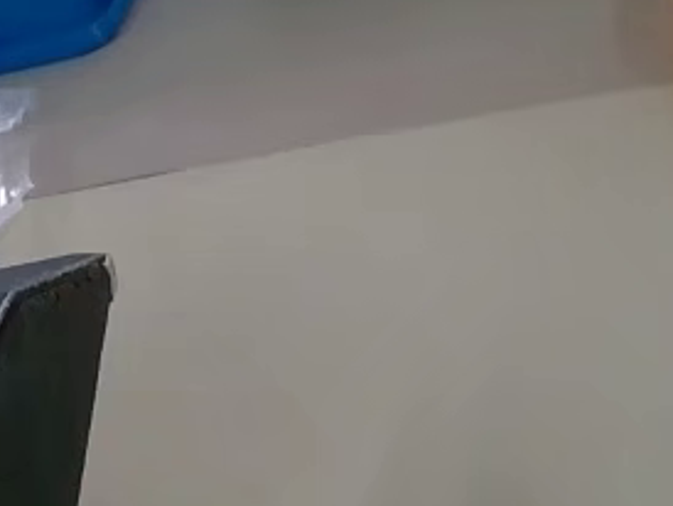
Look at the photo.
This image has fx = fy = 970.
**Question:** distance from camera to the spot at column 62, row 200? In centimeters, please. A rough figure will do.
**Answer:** 27 centimeters.

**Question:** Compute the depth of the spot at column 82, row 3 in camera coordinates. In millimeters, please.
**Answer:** 362 millimeters.

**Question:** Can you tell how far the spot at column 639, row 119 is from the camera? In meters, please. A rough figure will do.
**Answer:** 0.24 meters.

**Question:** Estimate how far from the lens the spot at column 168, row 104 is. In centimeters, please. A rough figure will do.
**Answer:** 32 centimeters.

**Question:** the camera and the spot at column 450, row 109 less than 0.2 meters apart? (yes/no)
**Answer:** No.

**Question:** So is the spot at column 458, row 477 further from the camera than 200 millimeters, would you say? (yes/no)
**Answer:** No.

